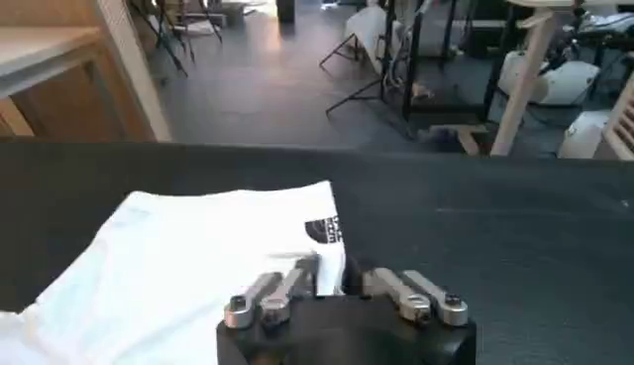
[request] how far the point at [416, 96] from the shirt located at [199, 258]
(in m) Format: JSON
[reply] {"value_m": 2.19}
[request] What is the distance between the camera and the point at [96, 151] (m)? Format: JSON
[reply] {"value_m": 0.31}
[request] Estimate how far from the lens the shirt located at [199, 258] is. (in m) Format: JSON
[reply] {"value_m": 0.21}
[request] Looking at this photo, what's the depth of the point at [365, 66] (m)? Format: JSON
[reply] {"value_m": 2.64}
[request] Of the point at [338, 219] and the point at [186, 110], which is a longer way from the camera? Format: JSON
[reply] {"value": "point at [186, 110]"}
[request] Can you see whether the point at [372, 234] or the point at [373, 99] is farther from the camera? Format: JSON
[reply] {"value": "point at [373, 99]"}
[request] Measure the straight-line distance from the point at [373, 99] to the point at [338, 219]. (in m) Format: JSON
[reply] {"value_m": 2.06}
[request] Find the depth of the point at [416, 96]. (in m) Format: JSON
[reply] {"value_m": 2.17}
